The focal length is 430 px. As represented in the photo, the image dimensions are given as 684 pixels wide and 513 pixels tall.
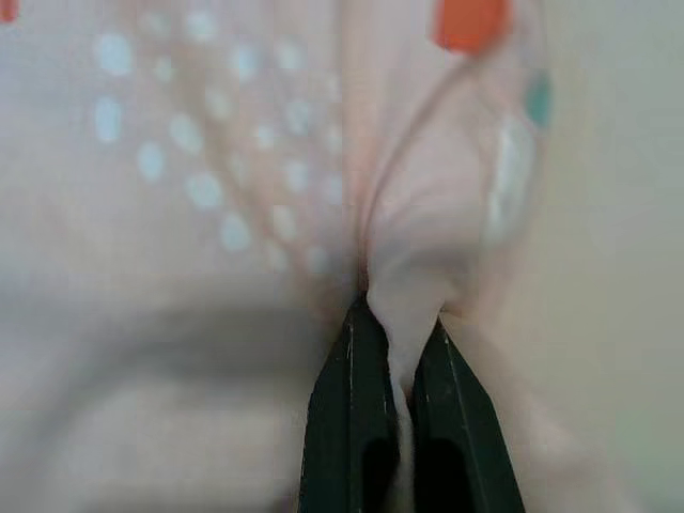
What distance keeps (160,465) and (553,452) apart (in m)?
0.075

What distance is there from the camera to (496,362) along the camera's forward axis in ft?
0.298

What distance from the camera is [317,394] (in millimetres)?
74

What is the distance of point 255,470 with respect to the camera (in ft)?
0.265

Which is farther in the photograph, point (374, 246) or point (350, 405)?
point (374, 246)

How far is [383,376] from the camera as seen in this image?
0.072 meters

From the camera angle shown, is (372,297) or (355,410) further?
(372,297)

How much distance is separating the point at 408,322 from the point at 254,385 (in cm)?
3.3

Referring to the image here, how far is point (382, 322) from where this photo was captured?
3.32 inches

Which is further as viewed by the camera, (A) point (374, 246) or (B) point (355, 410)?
(A) point (374, 246)

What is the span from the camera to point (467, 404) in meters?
0.068

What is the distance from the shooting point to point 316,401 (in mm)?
71

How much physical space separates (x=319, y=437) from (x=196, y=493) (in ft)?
0.088

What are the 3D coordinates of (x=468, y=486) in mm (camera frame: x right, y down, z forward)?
(20, 37, 69)

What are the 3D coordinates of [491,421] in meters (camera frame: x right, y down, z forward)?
(0.023, 0.026, 0.067)

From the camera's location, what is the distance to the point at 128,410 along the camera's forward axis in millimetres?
86

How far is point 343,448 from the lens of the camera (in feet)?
0.228

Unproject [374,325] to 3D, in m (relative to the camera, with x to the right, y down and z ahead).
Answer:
(0.006, 0.014, 0.085)

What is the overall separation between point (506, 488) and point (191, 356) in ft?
0.200
